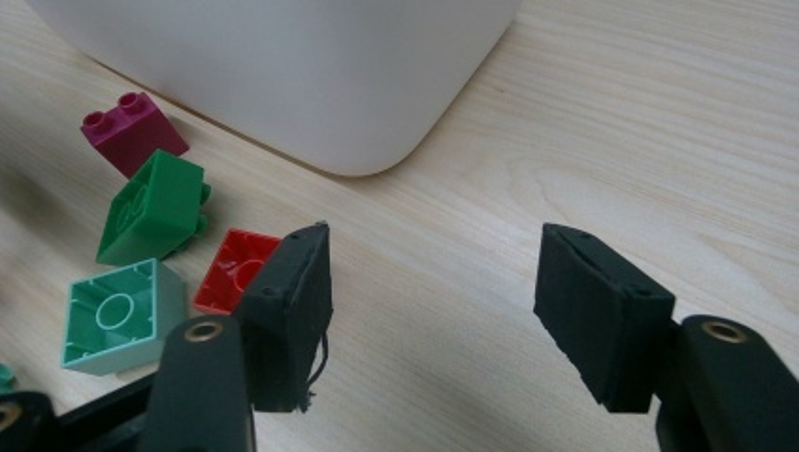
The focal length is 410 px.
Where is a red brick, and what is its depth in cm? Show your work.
Position in the image: (234, 268)
Edges: (204, 310), (256, 234)
Span in the image = √((256 - 204)² + (310 - 234)²) = 92 px
Physical span ≈ 3.2 cm
Distance = focal length · physical span / span in the image = 410 · 3.2 / 92 = 14.3 cm
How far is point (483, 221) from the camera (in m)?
0.176
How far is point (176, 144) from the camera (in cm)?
20.1
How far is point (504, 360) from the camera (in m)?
0.147
